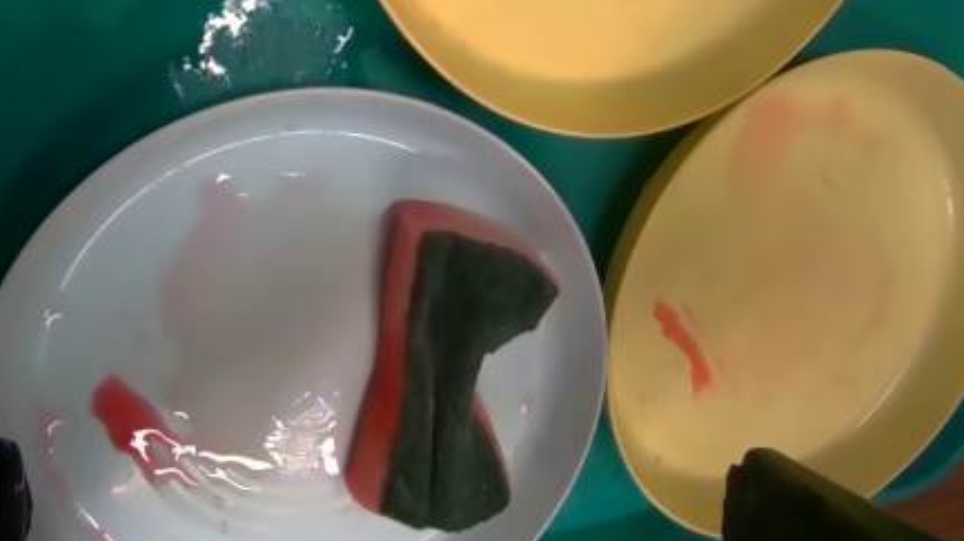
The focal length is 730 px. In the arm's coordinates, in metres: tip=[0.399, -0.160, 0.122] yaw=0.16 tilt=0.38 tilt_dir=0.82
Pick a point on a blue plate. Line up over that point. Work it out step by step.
Blue plate: at (223, 292)
Spot straight below the gripper: (250, 249)
Gap right in the picture ≈ -0.008 m
Gap up in the picture ≈ -0.013 m
Picture right, in the arm's axes = (cos(yaw), sin(yaw)) = (cos(0.16), sin(0.16)) = (0.987, 0.159)
Picture up, in the arm's axes = (-sin(yaw), cos(yaw)) = (-0.159, 0.987)
Move = gap right × picture right + gap up × picture up = -0.008 × (0.987, 0.159) + (-0.013) × (-0.159, 0.987) = (-0.006, -0.014) m
Target = tip + move = (0.399, -0.160) + (-0.006, -0.014) = (0.393, -0.174) m
Distance to move = √((-0.006)² + (-0.014)²) = 0.015 m
Lined up before moving (within 0.02 m)? 0.015 < 0.02, so yes
